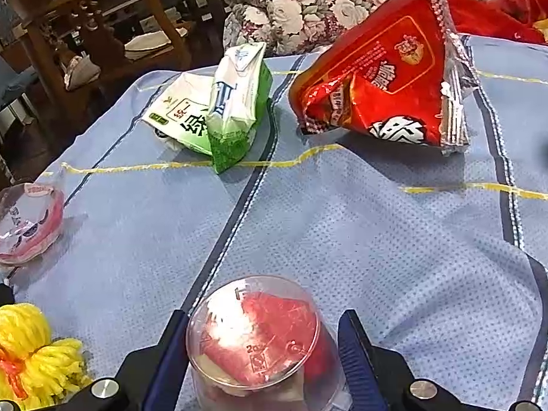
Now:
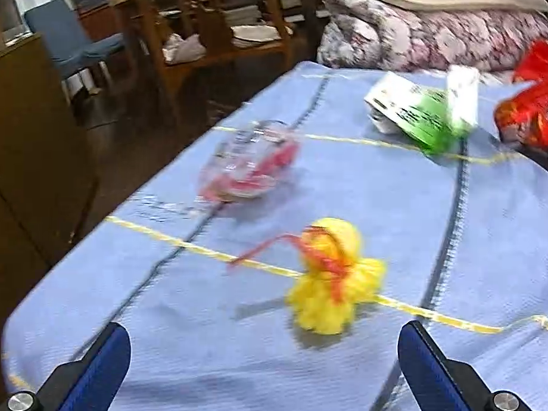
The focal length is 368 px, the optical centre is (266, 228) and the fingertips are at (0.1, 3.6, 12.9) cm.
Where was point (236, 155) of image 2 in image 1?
out of view
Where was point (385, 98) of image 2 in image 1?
[167, 109]
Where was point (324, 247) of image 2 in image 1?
out of view
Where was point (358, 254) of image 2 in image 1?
[38, 343]
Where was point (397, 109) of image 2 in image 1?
[183, 119]
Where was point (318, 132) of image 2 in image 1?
[117, 163]
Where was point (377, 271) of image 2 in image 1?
[50, 363]
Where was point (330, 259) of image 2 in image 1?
out of view
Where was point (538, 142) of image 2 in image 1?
[357, 123]
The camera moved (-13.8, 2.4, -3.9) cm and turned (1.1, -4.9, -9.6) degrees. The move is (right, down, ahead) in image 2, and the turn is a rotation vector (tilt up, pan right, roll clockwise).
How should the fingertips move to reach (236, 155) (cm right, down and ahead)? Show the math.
In image 1: out of view, so can't triangulate
Depth by eye ≈ 25.2 cm
Right of the camera = (x − centre x) × depth / focal length = (236 − 266) × 25.2 / 368 = -2.1 cm
Down from the camera = (y − centre y) × depth / focal length = (155 − 228) × 25.2 / 368 = -5.0 cm
Offset = (right, down, depth) − fingertips = (-2.1, -5.0, 25.2) − (0.1, 3.6, 12.9) = (-2.2, -8.6, 12.3) cm
Between the fingers? no
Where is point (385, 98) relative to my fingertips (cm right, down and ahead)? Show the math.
In image 1: (167, 109)
Lens distortion: too large to triangulate
Depth by eye ≈ 29.9 cm
Right of the camera ≈ 10.5 cm
Down from the camera ≈ -11.4 cm
Offset = (right, down, depth) − fingertips = (10.5, -11.4, 29.9) − (0.1, 3.6, 12.9) = (10.4, -15.0, 17.0) cm
Between the fingers? no
